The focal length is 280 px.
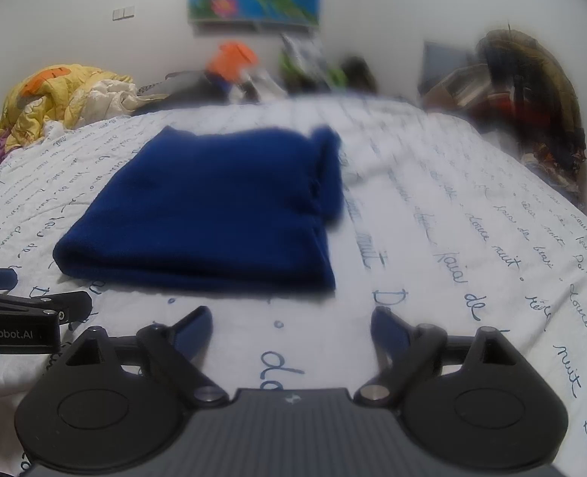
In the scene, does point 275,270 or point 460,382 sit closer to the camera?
point 460,382

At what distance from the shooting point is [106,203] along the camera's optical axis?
0.196 m

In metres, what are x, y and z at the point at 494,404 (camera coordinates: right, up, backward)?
(0.044, -0.036, -0.042)

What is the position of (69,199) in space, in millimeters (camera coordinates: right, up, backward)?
(-280, 51, -270)

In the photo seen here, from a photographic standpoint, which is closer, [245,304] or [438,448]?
[438,448]

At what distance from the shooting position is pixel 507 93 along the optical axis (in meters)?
1.060

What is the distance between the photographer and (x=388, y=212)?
0.256 metres

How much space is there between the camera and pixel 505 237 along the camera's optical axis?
0.229 metres

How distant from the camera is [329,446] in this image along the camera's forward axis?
40mm

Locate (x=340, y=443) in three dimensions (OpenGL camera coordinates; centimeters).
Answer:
(0.8, -3.7, -4.1)

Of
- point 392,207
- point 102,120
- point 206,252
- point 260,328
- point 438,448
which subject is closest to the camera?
point 438,448

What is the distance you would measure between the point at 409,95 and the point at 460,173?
230.4 centimetres

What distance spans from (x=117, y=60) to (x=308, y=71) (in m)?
1.596

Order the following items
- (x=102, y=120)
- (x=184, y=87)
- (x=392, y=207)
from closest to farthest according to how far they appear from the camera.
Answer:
(x=392, y=207)
(x=102, y=120)
(x=184, y=87)

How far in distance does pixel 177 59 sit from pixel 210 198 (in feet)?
7.401

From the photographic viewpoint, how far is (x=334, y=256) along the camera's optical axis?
0.203 m

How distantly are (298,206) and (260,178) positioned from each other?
0.044 metres

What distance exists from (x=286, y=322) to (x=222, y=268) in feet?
0.167

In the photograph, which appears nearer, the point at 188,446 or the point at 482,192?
the point at 188,446

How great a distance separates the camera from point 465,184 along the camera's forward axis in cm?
32.5

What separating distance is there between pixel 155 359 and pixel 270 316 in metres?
0.096

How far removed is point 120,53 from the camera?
1.499m

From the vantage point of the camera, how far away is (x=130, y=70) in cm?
163.1
